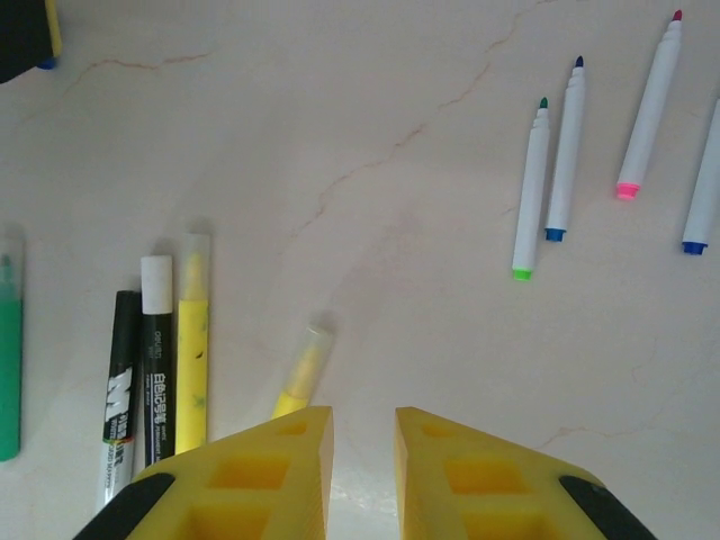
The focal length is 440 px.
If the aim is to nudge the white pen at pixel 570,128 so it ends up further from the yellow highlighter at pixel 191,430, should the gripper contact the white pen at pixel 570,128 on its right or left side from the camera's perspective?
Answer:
Left.
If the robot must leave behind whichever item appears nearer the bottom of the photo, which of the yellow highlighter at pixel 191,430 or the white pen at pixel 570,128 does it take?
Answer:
The white pen.
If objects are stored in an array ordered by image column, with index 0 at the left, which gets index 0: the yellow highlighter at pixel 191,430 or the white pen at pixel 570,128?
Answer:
The yellow highlighter.
